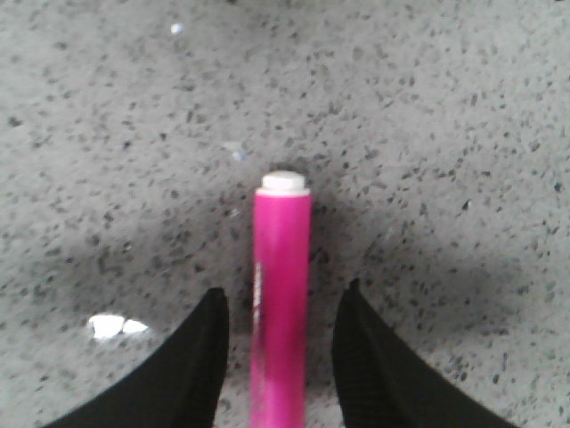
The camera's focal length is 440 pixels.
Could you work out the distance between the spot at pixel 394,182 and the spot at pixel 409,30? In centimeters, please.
roughly 4.5 centimeters
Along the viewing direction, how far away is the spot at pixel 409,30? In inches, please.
roughly 5.1 inches
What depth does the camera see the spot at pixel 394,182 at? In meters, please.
roughly 0.133 meters
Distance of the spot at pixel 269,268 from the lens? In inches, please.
roughly 4.7 inches
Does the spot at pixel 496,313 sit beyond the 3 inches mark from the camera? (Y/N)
Y
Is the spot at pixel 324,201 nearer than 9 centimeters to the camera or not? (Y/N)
N
